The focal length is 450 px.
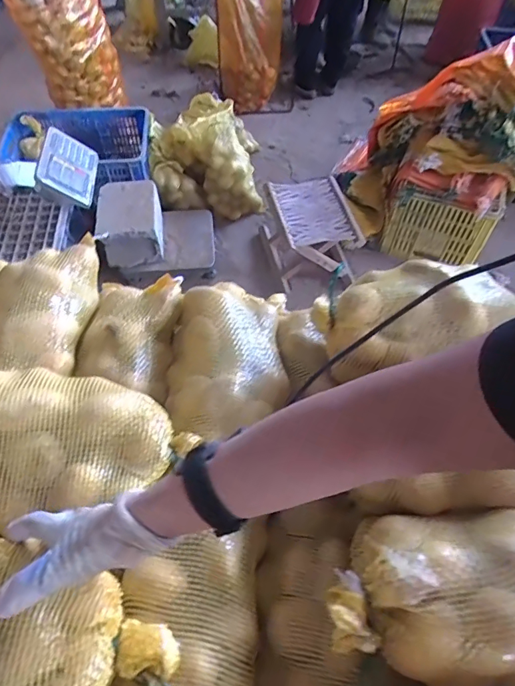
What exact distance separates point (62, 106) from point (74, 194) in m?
0.723

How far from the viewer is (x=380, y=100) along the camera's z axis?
2231 mm

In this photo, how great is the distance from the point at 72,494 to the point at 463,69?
1587mm

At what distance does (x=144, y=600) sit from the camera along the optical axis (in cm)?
47.2

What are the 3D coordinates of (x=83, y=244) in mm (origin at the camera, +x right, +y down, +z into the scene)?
(-291, -165, 751)

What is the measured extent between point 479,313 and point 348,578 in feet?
1.211

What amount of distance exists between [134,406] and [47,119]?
68.07 inches

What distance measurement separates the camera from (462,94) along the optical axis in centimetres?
138.1

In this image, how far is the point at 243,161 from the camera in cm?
175.5

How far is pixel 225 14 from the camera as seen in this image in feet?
6.938

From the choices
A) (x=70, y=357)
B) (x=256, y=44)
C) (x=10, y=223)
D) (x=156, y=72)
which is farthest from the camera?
(x=156, y=72)

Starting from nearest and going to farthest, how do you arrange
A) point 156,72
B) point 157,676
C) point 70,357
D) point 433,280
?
1. point 157,676
2. point 433,280
3. point 70,357
4. point 156,72

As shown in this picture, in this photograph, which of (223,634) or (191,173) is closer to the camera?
(223,634)

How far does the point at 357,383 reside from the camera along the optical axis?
0.305 meters

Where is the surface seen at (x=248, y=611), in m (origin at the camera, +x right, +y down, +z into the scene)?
(-0.010, 0.290, 0.486)

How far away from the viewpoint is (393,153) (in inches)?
65.17

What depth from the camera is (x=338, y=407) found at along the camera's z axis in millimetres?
304

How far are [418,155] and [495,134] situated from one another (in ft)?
0.763

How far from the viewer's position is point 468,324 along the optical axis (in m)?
0.589

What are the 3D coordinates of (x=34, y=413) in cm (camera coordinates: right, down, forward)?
(-25.3, 8.0, 50.9)

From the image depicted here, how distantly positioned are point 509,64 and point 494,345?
154.9cm

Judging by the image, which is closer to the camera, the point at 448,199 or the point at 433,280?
the point at 433,280

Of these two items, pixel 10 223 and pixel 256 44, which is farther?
pixel 256 44
